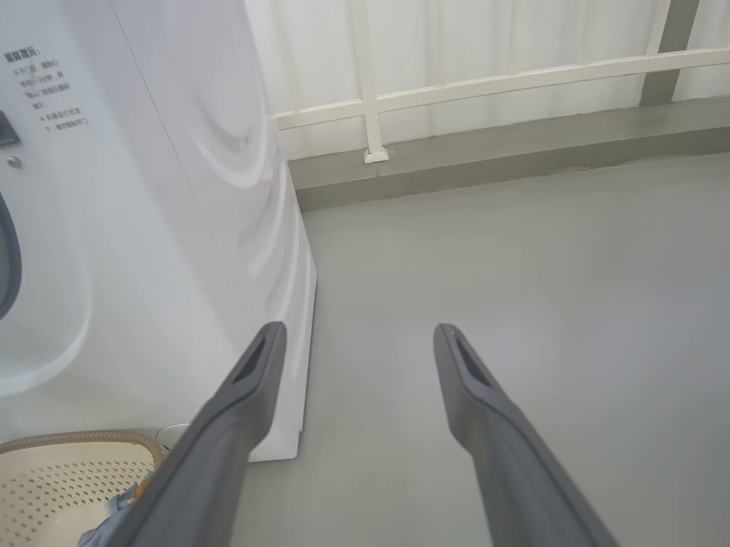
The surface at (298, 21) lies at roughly 0.984 m from the camera.
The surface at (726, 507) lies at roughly 0.405 m from the camera.
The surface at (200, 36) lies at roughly 0.369 m from the camera.
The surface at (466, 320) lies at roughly 0.704 m from the camera.
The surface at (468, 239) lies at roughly 0.910 m from the camera.
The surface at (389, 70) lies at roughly 1.080 m from the camera.
